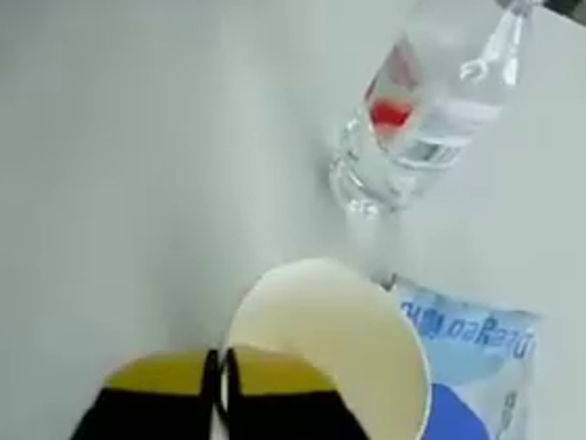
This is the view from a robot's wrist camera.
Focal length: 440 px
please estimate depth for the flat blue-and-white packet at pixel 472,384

8.6in

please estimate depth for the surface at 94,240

8.1in

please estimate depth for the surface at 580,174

14.6in

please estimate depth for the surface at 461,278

10.4in

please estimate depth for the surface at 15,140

8.4in

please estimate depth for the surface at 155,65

10.7in

